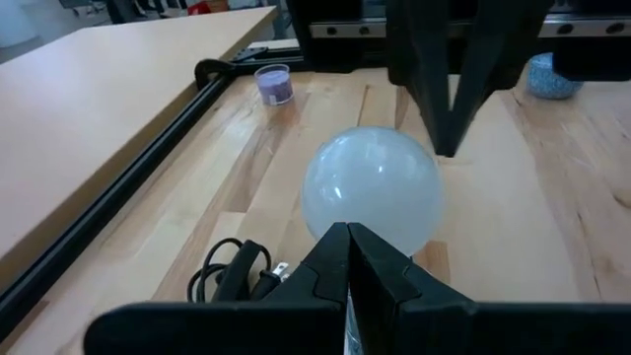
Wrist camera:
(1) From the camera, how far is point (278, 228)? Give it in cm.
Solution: I'd say 29.2 cm.
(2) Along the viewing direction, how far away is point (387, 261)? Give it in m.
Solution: It's 0.075 m away.
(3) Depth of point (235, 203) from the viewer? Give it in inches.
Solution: 12.8 in, roughly.
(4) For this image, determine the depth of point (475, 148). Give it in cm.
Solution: 33.7 cm.
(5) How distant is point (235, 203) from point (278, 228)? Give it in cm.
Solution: roughly 6.1 cm
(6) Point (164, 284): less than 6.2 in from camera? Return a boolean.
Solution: False
